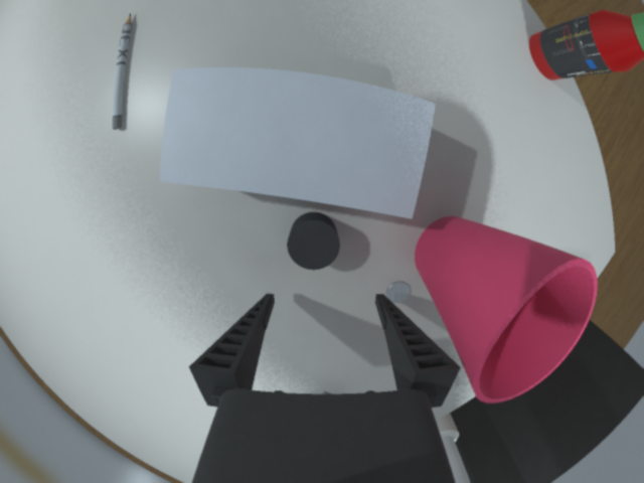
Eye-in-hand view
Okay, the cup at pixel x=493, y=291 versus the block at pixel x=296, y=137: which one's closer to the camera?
the cup

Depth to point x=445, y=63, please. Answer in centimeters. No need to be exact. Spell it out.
thirteen centimetres

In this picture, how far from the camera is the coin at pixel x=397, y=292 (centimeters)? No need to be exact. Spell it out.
nineteen centimetres

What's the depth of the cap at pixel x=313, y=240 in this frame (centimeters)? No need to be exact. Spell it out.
fifteen centimetres

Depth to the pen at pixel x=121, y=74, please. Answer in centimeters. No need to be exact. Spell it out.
twelve centimetres

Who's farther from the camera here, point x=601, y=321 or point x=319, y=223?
point x=601, y=321

